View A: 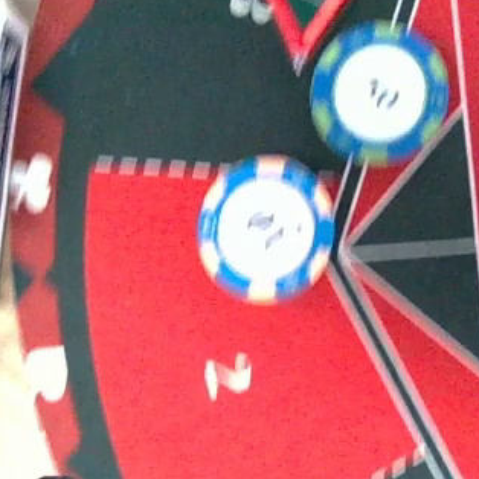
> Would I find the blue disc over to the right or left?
right
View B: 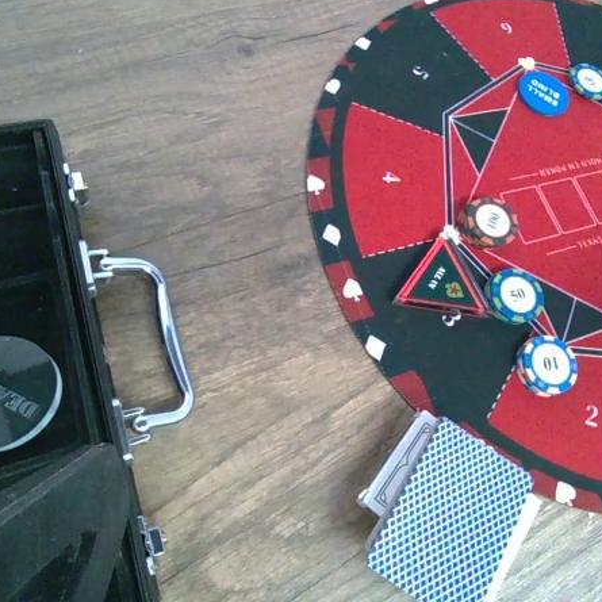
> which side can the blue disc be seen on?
right
